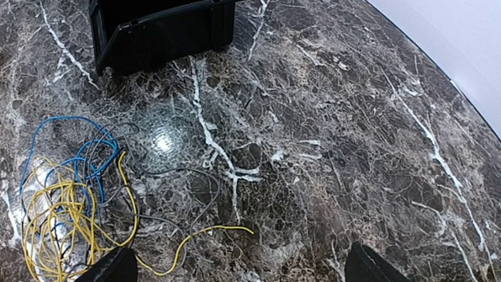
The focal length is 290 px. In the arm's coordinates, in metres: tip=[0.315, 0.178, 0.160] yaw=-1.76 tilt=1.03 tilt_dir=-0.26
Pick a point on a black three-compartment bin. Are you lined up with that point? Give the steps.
Black three-compartment bin: at (145, 31)
Going straight down, the gripper lands at: (223, 277)
Error right in the image ≈ -0.089 m
Error up in the image ≈ 0.221 m
Image right, in the arm's axes = (cos(yaw), sin(yaw)) = (cos(-1.76), sin(-1.76)) = (-0.188, -0.982)
Image up, in the arm's axes = (-sin(yaw), cos(yaw)) = (0.982, -0.188)
Move = error right × image right + error up × image up = -0.089 × (-0.188, -0.982) + 0.221 × (0.982, -0.188) = (0.234, 0.046) m
New position = tip + move = (0.315, 0.178) + (0.234, 0.046) = (0.549, 0.224) m
Distance to move = √(0.234² + 0.046²) = 0.238 m
Lined up (within 0.02 m)? 0.238 ≥ 0.02, so no
